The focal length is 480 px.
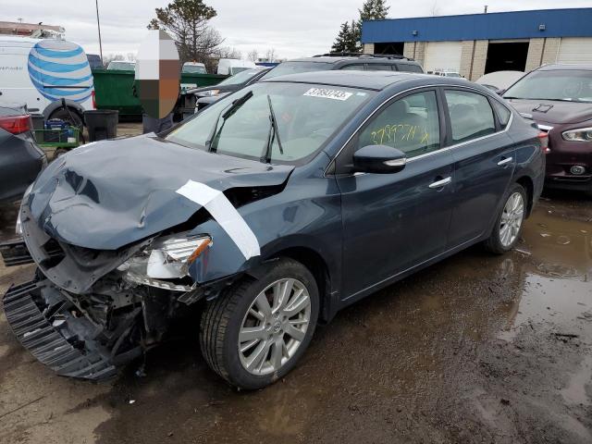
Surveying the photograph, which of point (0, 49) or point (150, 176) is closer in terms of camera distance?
point (150, 176)

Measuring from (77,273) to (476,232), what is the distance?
3.23m

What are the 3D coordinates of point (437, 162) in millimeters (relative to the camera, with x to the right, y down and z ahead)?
(1038, -439, 3498)

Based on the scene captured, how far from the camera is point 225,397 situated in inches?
104

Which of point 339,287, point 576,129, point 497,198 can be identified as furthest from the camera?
point 576,129

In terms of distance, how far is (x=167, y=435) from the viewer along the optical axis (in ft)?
7.72

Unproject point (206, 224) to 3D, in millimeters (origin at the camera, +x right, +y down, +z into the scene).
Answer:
(-433, 11, 2305)

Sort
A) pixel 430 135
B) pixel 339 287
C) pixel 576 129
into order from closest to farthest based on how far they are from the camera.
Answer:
pixel 339 287 < pixel 430 135 < pixel 576 129

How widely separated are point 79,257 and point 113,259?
29 cm

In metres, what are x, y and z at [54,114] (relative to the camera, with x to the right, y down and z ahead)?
(-4.92, -2.19, 9.66)

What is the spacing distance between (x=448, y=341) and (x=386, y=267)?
67cm

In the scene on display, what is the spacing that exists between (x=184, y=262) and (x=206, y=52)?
44.2m

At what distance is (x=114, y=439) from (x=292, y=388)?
97cm

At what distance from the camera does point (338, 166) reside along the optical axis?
287cm

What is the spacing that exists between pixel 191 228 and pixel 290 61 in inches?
287

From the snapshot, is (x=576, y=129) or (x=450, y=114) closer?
(x=450, y=114)

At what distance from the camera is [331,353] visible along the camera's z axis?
10.0 ft

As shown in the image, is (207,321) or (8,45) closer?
(207,321)

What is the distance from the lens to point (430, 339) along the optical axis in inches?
130

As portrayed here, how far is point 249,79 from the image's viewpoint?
11188 mm

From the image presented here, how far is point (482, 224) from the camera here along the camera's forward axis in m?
4.18

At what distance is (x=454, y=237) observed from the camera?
3859 mm

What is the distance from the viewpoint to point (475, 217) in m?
4.03
